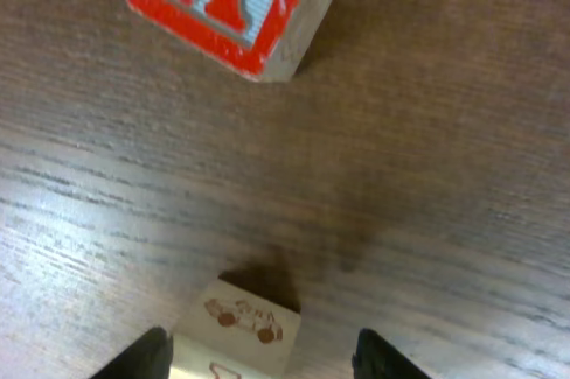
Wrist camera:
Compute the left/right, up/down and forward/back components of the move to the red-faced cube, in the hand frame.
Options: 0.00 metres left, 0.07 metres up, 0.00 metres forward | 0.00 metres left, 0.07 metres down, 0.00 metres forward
0.00 metres left, 0.07 metres up, 0.00 metres forward
